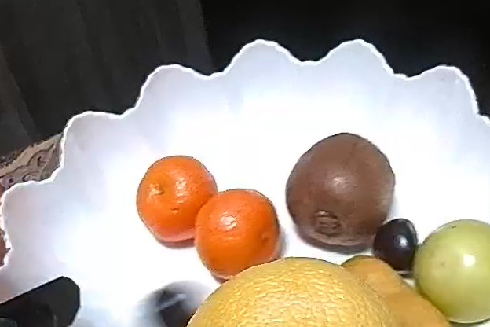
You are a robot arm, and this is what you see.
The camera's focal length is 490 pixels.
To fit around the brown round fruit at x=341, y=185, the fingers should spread 5.3 cm.
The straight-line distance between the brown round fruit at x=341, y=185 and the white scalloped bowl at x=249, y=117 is 9.7 cm.
